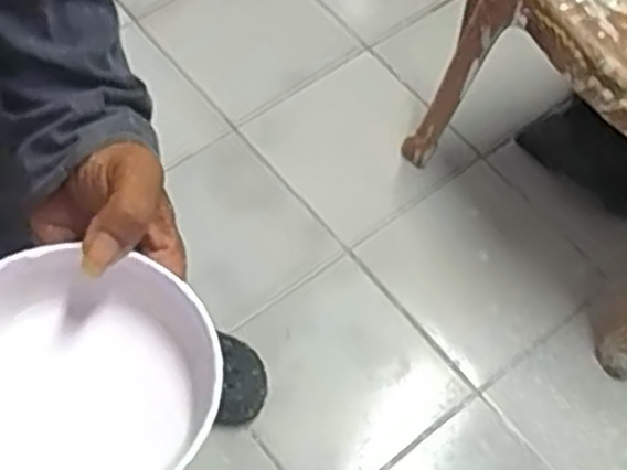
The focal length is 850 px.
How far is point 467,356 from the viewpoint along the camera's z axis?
1.296 m

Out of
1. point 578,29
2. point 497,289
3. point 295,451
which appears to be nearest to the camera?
point 578,29

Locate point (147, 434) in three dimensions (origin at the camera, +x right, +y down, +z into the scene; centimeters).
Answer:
(-8.0, 9.6, 40.3)

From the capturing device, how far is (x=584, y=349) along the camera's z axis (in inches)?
51.95

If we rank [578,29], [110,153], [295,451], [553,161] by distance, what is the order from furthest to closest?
[553,161], [295,451], [578,29], [110,153]

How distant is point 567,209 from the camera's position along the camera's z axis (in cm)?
145.1

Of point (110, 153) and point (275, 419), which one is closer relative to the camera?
point (110, 153)

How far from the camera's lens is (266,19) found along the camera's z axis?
1662 millimetres

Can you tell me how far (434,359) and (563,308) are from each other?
0.232 meters

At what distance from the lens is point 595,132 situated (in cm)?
153.1

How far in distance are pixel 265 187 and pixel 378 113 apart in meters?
0.253

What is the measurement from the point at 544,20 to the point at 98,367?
825mm

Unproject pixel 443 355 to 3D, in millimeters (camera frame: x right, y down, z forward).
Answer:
(199, 186, 1292)

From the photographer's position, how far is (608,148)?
1510mm

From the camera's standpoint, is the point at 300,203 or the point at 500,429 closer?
the point at 500,429

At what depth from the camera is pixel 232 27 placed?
1645 mm

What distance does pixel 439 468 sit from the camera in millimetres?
1207

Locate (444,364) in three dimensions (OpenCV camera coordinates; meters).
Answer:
(0.200, 0.198, 1.285)

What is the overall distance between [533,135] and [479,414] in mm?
596

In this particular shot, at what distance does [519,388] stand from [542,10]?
21.69 inches

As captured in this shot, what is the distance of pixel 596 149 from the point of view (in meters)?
1.531

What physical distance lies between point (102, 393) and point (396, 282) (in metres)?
0.960

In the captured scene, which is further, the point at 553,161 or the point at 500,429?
the point at 553,161
